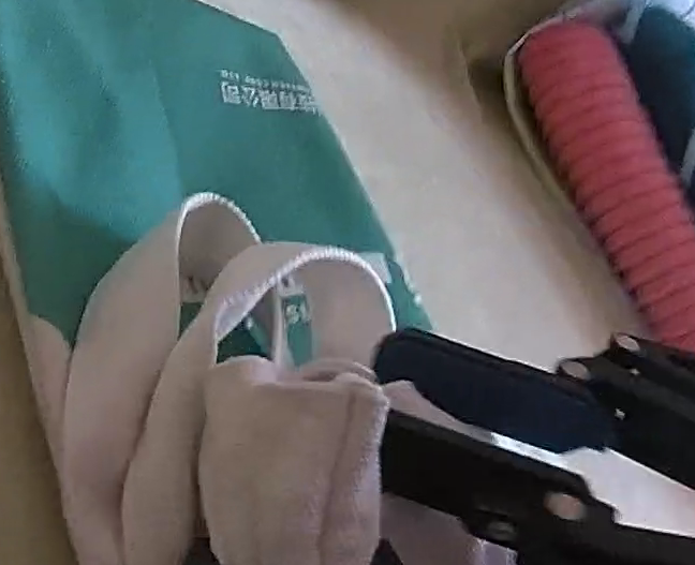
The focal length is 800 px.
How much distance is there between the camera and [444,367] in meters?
0.198

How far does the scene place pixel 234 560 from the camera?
121mm

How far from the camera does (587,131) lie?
64.1 centimetres

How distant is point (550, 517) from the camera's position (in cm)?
14.8

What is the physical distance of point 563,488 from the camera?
15.3 cm

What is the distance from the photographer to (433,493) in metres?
0.157

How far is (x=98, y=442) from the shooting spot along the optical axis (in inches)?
5.82

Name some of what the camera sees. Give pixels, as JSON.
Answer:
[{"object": "bag", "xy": [167, 151]}]

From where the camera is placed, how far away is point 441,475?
0.514 feet
